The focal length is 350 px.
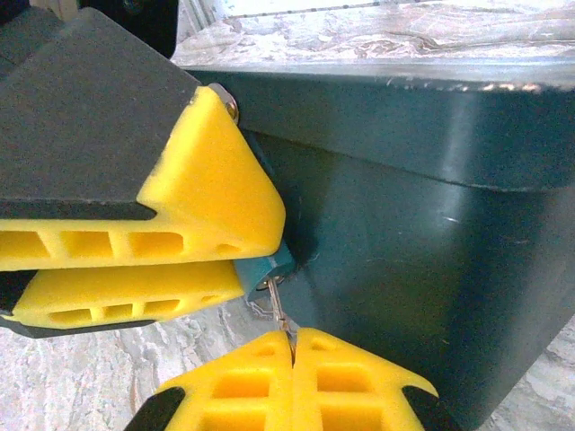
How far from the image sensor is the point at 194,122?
0.238 feet

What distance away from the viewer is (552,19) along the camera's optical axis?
12.80 inches

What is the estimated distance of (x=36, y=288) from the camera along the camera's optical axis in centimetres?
8.9

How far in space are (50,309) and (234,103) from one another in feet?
0.233

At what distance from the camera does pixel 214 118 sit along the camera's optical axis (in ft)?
0.250

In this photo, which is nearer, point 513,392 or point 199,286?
point 199,286

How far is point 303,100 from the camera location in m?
0.072

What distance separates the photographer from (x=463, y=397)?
7.6 centimetres

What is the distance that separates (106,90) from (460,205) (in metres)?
0.069

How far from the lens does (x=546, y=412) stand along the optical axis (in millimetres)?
126

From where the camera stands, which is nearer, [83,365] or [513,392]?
[513,392]

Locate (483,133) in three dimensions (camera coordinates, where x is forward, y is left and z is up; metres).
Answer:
(0.047, -0.026, 0.011)

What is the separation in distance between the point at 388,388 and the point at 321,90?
0.184 feet

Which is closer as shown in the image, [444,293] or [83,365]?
[444,293]

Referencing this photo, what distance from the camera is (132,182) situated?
0.198 ft

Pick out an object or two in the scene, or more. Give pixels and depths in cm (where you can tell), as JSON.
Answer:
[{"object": "teal padlock", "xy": [272, 262], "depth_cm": 8.8}, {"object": "thin key", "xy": [278, 308]}]

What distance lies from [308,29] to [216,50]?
15.2cm

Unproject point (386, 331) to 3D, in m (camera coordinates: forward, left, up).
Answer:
(0.081, -0.023, -0.027)
